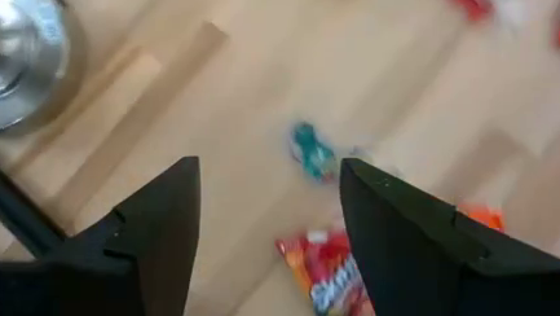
Seen from the wrist camera, the small teal sweet at (309, 151) is offset from the fingertips by 4.7 centimeters to the right.
Seen from the wrist camera, the red packet at (325, 273) is offset from the fingertips by 5.3 centimeters to the right.
In the gripper's forward direction, the gap from the tips to the small teal sweet at (309, 151) measures 19.2 centimeters.
Along where the gripper points, the separation between its tips and the red packet at (325, 273) is 13.6 centimeters.
